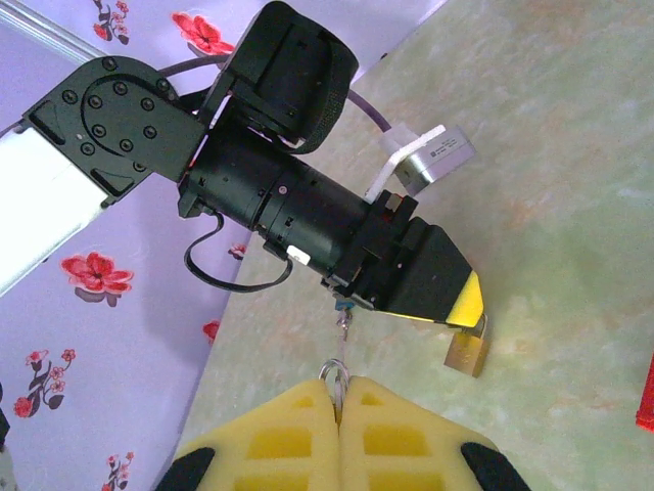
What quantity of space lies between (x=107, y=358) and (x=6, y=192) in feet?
1.961

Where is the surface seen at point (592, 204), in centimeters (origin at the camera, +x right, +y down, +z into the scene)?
(15.8, -2.5, 23.8)

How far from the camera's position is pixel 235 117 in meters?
0.234

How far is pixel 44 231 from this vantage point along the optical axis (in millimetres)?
209

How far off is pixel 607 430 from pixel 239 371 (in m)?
0.470

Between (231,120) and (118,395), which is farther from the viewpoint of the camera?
(118,395)

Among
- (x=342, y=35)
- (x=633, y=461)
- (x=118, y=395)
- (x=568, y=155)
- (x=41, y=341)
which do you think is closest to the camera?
(x=633, y=461)

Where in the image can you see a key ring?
(332, 369)

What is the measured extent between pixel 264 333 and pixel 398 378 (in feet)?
0.934

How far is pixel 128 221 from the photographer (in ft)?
2.508

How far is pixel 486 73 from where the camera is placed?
380 mm

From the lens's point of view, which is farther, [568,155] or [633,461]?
[568,155]

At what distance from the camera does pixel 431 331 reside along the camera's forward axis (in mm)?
302

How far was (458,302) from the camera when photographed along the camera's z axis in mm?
234

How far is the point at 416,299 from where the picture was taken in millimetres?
228

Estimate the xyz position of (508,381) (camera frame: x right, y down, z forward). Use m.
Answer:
(0.106, 0.080, 0.235)

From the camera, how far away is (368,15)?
0.565 m

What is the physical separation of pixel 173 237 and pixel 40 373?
319mm
